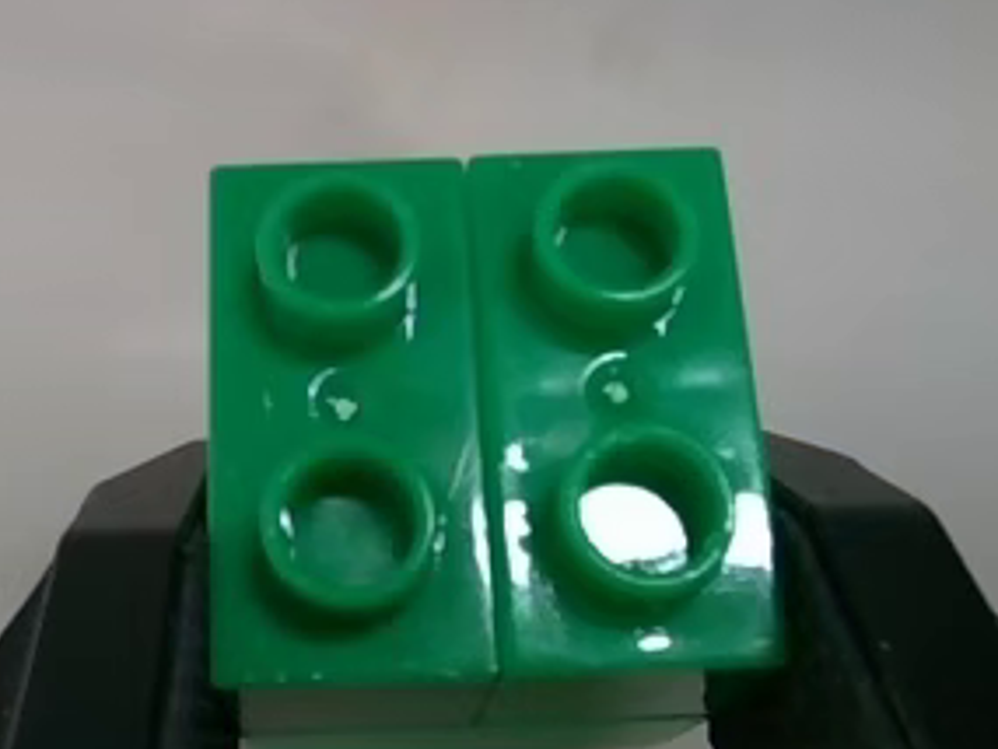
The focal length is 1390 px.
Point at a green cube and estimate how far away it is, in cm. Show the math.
Pixel: (348, 481)
Edge pixels: (212, 451), (478, 443)
Size in the image = sqrt((478 - 212)**2 + (451 - 443)**2) = 266 px
Actual size ~ 1.5 cm
Distance = focal length * actual size / size in the image = 1390 * 1.5 / 266 = 7.8 cm
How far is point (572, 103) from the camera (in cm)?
13.7
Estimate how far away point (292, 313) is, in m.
0.079
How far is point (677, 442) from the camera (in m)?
0.078
